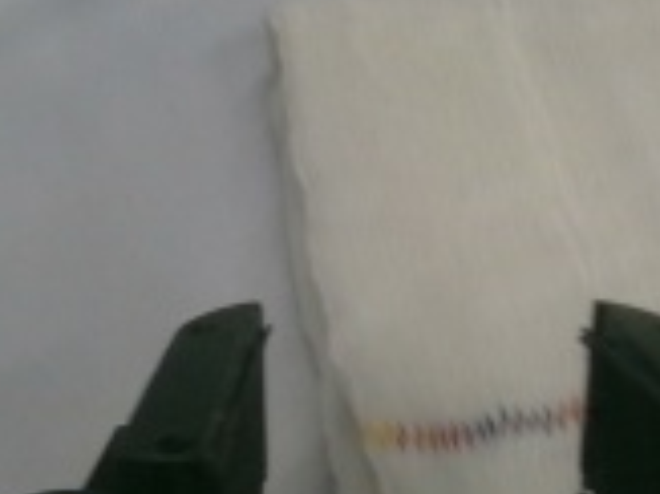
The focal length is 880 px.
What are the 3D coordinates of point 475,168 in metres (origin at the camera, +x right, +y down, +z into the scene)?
(0.029, -0.015, 0.175)

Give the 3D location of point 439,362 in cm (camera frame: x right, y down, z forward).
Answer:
(2.0, 2.1, 15.7)

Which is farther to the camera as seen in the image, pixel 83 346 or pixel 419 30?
pixel 419 30

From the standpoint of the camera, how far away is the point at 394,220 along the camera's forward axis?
0.551 ft

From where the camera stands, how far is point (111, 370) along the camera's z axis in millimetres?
149

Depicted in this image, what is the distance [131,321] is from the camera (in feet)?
0.507

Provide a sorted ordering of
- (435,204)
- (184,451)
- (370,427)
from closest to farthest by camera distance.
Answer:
(184,451) < (370,427) < (435,204)

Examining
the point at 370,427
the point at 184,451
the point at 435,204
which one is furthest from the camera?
the point at 435,204

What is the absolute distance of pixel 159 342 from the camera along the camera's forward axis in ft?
0.503

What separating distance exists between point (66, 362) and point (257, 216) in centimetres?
4.6

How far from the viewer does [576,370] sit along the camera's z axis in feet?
0.525

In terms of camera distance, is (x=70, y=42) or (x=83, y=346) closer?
(x=83, y=346)

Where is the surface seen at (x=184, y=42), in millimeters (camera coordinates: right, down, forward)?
(-31, -43, 193)

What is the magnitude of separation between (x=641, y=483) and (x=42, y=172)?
127 millimetres

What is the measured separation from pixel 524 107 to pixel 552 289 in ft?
0.131

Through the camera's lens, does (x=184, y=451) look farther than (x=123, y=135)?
No

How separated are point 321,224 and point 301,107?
2.6 cm

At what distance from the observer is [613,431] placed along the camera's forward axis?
89 mm

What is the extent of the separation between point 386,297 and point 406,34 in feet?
0.192

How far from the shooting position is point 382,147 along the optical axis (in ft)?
0.570

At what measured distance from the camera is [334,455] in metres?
0.146

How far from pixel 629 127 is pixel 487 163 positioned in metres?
0.032

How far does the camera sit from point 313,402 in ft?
0.495
